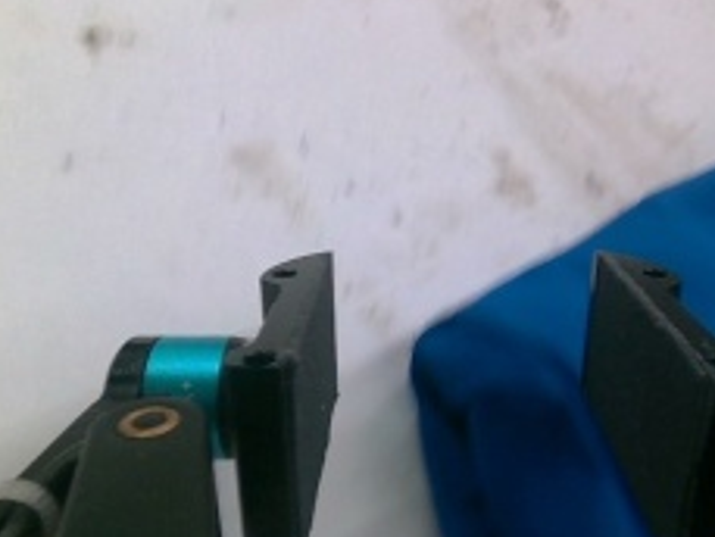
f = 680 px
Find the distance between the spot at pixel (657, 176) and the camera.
22.4 cm.
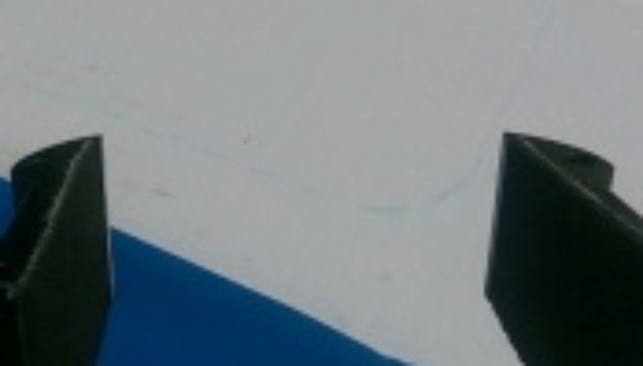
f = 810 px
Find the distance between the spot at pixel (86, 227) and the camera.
9.6 cm.
